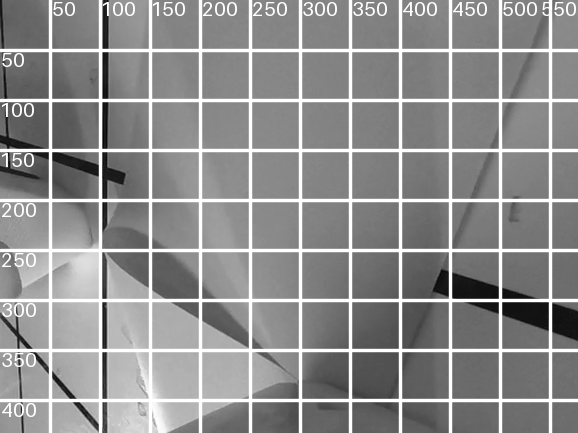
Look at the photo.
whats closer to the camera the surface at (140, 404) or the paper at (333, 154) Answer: The paper at (333, 154)
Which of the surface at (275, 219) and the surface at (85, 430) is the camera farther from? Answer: The surface at (85, 430)
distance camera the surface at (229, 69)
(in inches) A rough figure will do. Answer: 4 in
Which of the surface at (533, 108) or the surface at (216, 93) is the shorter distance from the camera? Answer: The surface at (533, 108)
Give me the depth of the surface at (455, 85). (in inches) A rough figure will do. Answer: 3 in
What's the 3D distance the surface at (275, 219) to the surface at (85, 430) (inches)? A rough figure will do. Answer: 6 in
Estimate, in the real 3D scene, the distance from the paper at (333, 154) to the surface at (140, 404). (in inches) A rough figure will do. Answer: 4 in
